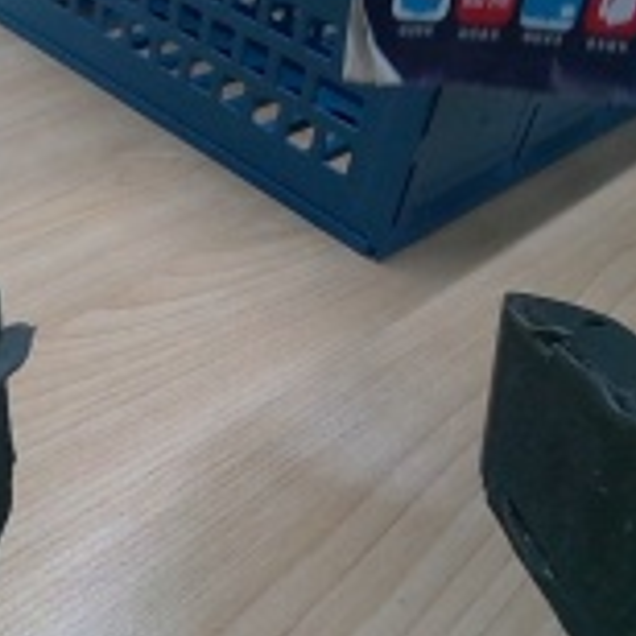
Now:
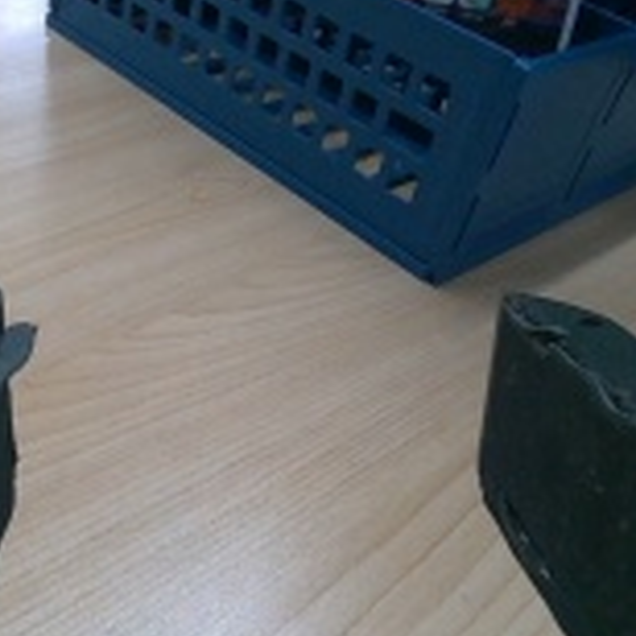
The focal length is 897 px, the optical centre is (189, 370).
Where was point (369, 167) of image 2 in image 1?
[303, 140]
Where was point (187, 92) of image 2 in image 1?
[115, 69]
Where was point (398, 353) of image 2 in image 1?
[337, 336]
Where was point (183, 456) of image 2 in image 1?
[101, 464]
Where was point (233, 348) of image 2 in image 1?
[159, 343]
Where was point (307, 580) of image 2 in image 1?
[232, 593]
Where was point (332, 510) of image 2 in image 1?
[261, 513]
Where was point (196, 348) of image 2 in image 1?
[119, 345]
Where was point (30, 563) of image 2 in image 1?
out of view
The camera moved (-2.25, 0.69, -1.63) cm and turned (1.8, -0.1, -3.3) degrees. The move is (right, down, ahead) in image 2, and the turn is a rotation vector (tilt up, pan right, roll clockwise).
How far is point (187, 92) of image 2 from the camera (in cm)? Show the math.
In image 1: (115, 69)
Lens distortion: small
Corrected for the turn = (115, 69) rotated by (-1.8, 0.1, 3.3) degrees = (134, 96)
Disparity in x = 134 - 187 = -53 px
Pixels from centre = 134 - 189 = -55 px
Depth = (focal length * move right - pixels from centre * move ahead) / disparity = (897 * (-2.25) - (-55) * (-1.63)) / (-53) = (-2018.25 - 89.65) / (-53) = -2107.9 / (-53) = 39.8 cm
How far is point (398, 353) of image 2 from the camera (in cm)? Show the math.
In image 1: (337, 336)
Lens distortion: small
Corrected for the turn = (337, 336) rotated by (-1.8, 0.1, 3.3) degrees = (339, 373)
Disparity in x = 339 - 398 = -59 px
Pixels from centre = 339 - 189 = 150 px
Depth = (focal length * move right - pixels from centre * move ahead) / disparity = (897 * (-2.25) - 150 * (-1.63)) / (-59) = (-2018.25 - (-244.5)) / (-59) = -1773.75 / (-59) = 30.1 cm
